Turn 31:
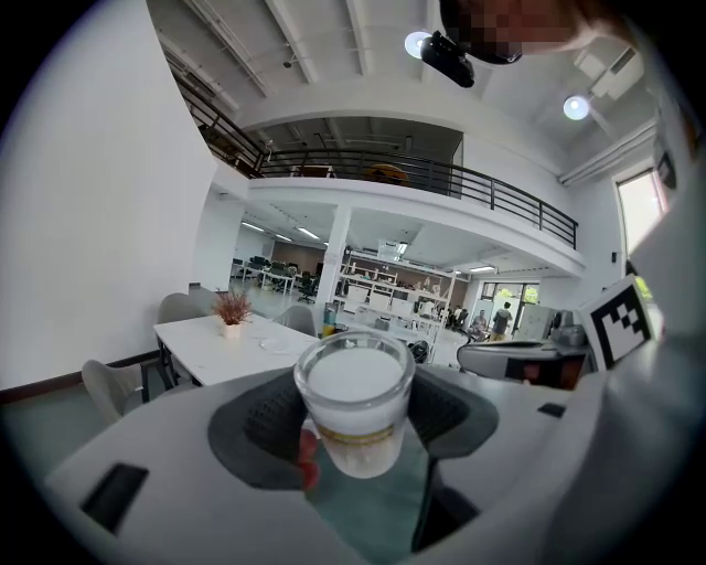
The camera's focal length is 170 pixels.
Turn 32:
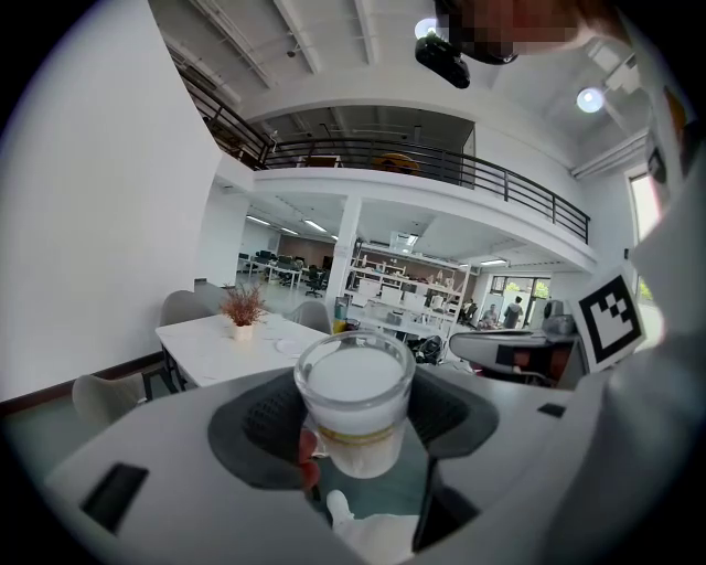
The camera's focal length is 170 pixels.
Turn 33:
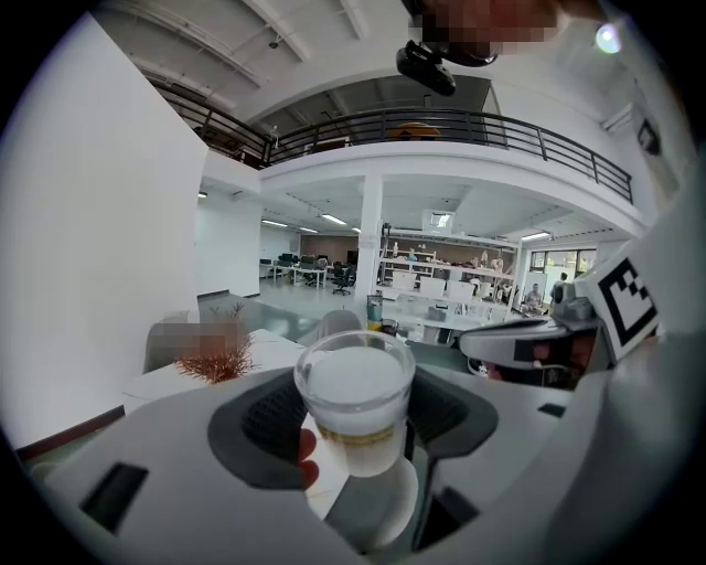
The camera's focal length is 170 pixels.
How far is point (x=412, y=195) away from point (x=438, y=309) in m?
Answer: Estimated: 2.37 m.
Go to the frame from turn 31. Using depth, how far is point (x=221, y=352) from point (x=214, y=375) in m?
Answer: Straight line: 0.16 m.
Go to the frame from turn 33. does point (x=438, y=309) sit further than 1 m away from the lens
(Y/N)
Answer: Y
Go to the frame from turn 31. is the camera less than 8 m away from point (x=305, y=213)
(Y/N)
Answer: Y
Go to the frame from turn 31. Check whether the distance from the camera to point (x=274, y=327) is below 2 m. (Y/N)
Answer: Y
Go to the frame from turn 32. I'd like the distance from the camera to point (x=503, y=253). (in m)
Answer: 3.21 m from the camera.
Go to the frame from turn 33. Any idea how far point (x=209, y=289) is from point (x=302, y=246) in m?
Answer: Looks like 3.76 m.
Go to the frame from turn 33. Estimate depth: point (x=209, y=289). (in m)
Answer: 3.36 m or so.
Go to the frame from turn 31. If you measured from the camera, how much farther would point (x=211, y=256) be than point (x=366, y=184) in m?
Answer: Point (x=211, y=256) sits 1.21 m further back.
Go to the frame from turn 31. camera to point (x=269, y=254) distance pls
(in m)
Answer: Somewhere near 6.92 m.
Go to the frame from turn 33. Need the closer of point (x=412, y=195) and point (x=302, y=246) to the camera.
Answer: That's point (x=412, y=195).
